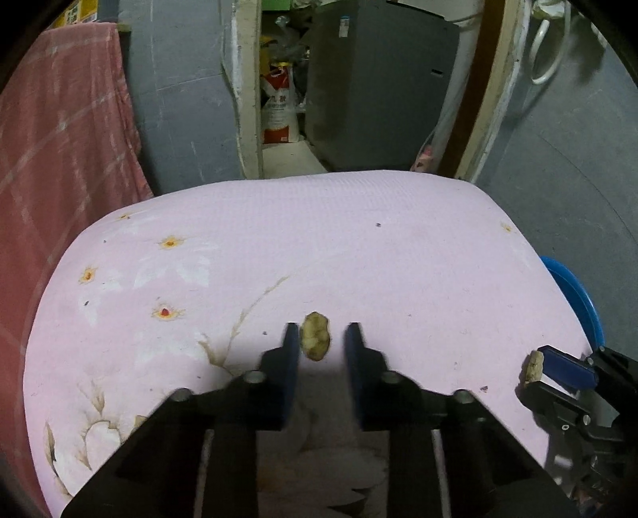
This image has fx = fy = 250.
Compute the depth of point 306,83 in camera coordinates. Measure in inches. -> ~42.8 inches.
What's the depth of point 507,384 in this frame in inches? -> ~3.8 inches.
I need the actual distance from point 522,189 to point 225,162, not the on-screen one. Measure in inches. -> ~35.8 inches.
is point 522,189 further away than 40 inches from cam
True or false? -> False.
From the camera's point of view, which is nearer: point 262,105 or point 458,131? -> Point 458,131.
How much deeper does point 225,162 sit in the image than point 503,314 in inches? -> ~14.3 inches.
